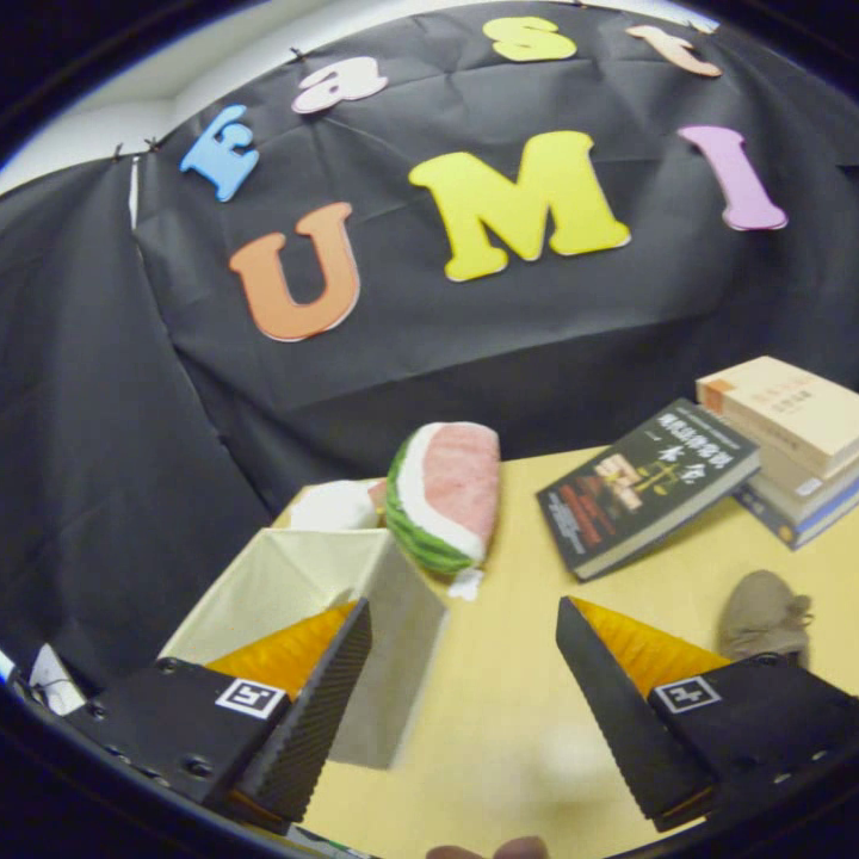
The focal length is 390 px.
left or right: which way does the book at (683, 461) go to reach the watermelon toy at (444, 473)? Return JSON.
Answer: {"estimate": "left"}
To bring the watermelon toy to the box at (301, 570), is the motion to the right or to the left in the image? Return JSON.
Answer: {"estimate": "left"}
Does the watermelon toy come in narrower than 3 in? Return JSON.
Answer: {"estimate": false}
